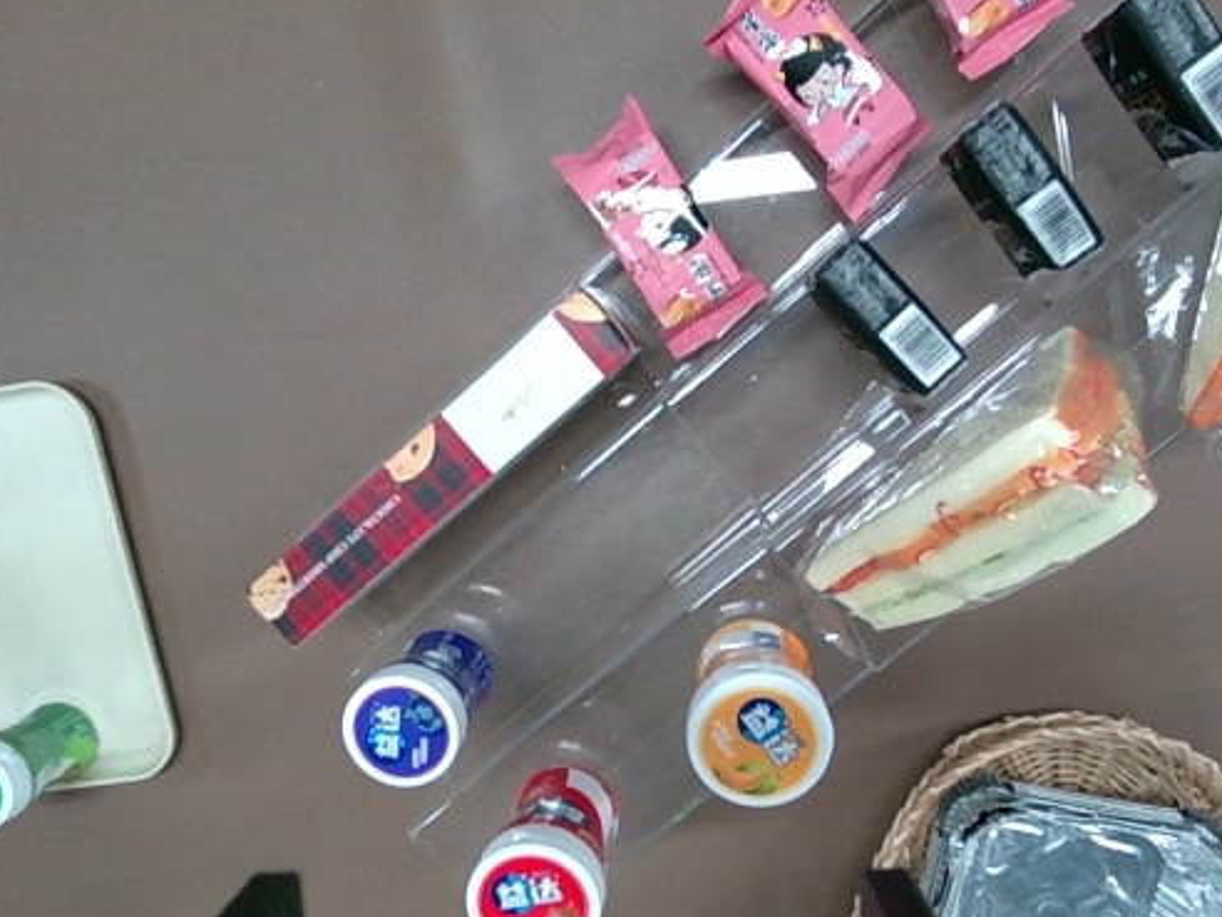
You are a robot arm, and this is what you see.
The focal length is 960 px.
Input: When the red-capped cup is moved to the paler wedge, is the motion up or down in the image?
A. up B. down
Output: A
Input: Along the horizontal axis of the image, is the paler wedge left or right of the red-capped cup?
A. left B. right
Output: B
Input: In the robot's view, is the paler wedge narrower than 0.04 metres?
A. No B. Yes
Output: A
